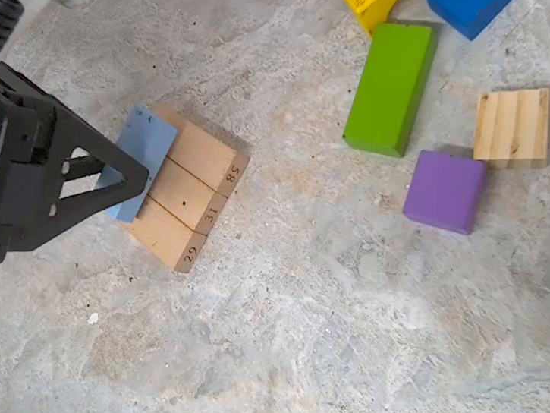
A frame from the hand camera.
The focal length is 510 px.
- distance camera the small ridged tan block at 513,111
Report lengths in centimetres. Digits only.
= 22.5
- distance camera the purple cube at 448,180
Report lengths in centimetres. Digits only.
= 23.2
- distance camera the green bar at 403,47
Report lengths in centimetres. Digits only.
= 25.5
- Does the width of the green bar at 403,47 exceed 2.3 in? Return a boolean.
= false
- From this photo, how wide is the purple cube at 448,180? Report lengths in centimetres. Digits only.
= 3.0
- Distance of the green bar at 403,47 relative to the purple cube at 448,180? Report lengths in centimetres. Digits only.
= 7.0
